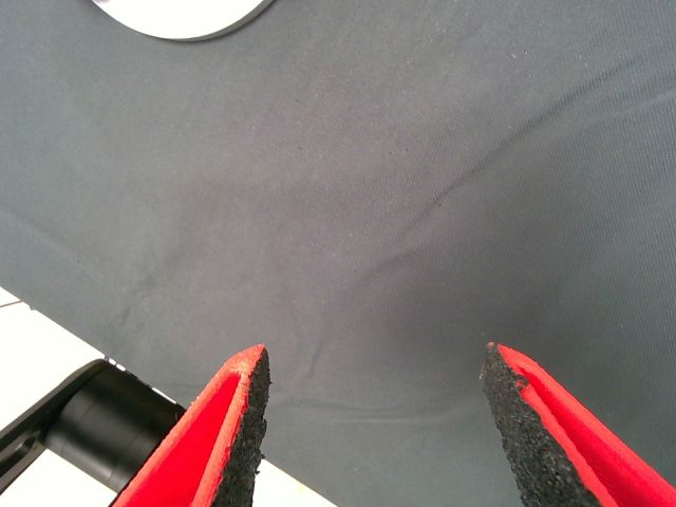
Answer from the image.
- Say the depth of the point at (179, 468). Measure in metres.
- That's 0.064 metres.
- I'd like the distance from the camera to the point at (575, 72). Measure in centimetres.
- The camera is 16.1 centimetres from the point at (575, 72).
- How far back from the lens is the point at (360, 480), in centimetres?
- Maybe 26.1 centimetres.
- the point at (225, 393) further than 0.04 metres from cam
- yes
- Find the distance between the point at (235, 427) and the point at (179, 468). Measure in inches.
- Looks like 0.4 inches.
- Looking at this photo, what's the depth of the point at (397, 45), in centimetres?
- About 17.2 centimetres from the camera.
